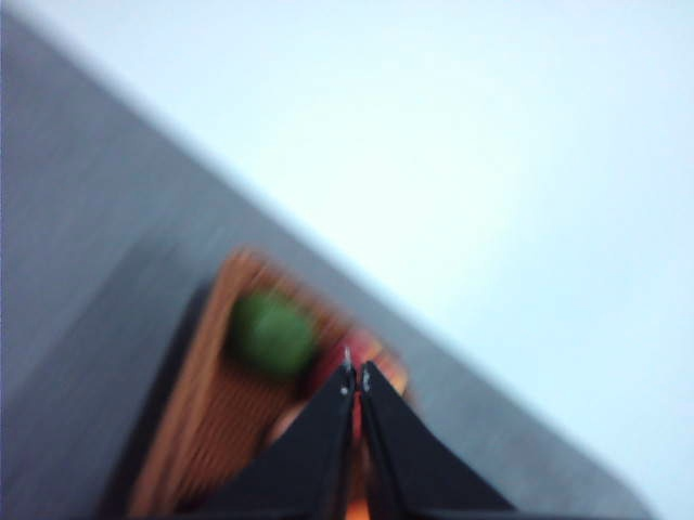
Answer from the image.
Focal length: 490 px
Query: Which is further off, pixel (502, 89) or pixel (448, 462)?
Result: pixel (502, 89)
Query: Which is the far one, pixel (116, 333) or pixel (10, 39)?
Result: pixel (10, 39)
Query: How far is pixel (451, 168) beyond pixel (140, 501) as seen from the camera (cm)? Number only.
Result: 52.8
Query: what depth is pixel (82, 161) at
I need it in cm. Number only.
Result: 41.7
